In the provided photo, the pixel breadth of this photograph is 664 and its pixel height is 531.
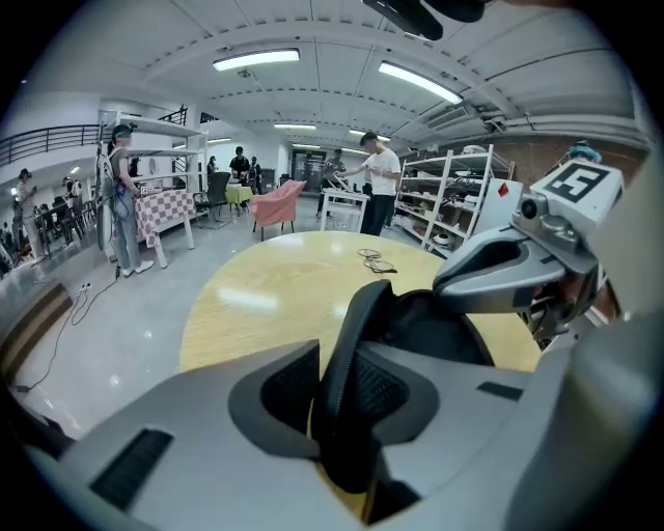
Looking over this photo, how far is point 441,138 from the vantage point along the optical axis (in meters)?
2.880

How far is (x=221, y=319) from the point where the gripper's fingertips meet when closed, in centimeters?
13.3

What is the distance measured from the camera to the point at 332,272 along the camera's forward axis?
26.9 centimetres

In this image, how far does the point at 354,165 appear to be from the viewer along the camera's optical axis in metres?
5.140

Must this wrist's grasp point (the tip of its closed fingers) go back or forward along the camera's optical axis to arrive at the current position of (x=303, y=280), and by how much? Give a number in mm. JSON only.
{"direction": "forward", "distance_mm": 127}

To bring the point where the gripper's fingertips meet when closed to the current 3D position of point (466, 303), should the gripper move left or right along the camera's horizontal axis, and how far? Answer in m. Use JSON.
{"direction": "right", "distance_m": 0.091}

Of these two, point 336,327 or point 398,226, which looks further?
point 398,226

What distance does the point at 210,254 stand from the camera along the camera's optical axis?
5.350ft

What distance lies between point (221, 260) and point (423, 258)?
1891 millimetres

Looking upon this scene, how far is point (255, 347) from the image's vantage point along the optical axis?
130mm

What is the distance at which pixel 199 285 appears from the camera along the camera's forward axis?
1.156 metres

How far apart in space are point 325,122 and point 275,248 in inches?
228.73

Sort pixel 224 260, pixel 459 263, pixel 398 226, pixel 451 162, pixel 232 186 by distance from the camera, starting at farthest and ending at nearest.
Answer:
1. pixel 398 226
2. pixel 232 186
3. pixel 451 162
4. pixel 224 260
5. pixel 459 263

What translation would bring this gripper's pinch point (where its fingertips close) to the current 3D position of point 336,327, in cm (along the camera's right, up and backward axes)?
(-0.1, -1.9, -6.0)

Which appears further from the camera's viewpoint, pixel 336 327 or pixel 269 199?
pixel 269 199

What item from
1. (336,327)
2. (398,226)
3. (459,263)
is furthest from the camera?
(398,226)

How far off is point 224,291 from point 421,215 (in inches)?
151.31

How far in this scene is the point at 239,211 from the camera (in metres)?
3.246

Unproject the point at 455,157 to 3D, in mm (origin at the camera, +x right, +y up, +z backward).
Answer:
(2200, 1880, -1995)

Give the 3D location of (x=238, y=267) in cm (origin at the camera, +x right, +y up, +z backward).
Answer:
(-15.3, -0.6, -23.7)

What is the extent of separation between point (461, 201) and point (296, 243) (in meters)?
2.931

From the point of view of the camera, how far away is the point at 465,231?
2.170m

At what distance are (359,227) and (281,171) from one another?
4800mm

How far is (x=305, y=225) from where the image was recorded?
314.1cm

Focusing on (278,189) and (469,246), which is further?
(278,189)

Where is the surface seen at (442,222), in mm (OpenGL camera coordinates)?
(2333, 864, -2818)

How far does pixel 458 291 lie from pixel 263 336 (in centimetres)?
17.6
